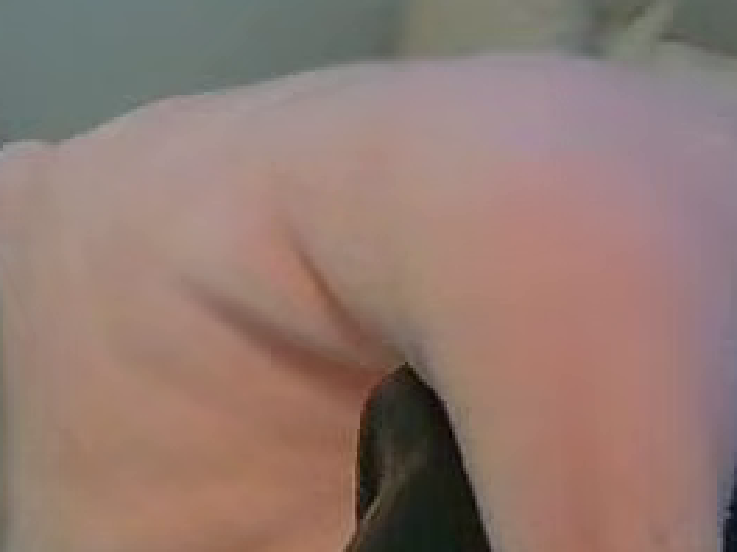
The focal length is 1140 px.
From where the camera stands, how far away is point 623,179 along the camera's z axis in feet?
0.27

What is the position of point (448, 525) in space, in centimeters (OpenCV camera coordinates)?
(0.5, 1.4, 6.4)

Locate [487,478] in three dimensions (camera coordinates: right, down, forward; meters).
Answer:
(0.007, 0.012, 0.065)

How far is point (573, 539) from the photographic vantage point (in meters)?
0.06

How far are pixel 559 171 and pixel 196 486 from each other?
0.07 meters

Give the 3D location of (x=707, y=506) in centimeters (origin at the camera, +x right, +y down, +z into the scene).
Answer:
(1.9, 1.3, 6.2)

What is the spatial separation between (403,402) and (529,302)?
10mm

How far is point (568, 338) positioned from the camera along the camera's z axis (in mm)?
69

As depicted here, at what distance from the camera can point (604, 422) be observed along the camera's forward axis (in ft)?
0.21

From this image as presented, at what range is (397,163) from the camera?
94 millimetres

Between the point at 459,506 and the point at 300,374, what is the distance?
5.6 cm

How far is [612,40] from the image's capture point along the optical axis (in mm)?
1005

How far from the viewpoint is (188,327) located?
0.13m

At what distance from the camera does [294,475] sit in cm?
12.1

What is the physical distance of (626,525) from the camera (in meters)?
0.06
